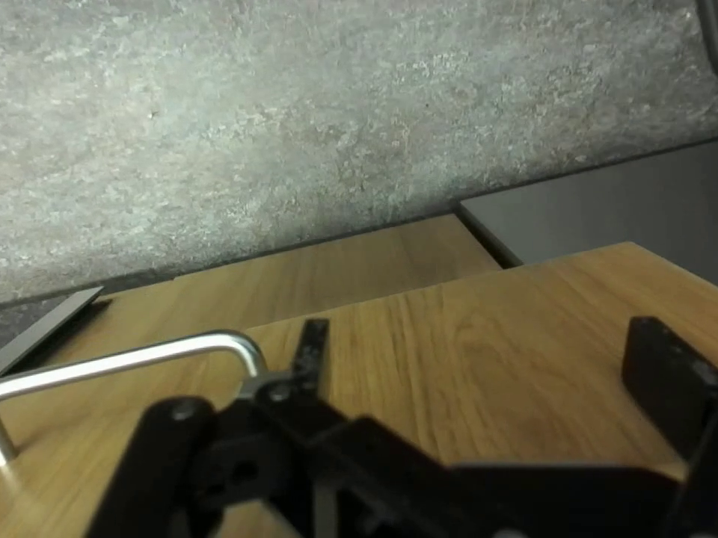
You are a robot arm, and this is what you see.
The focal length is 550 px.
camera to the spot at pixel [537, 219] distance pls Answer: approximately 65.3 cm
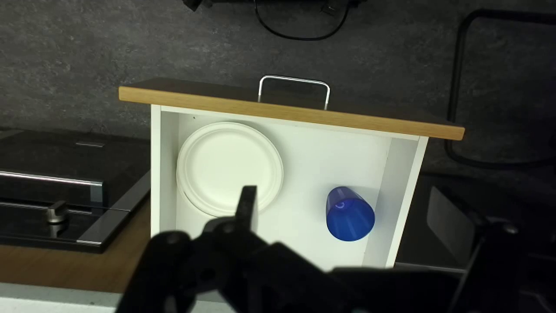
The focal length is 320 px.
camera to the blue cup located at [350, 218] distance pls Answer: approximately 50.5 cm
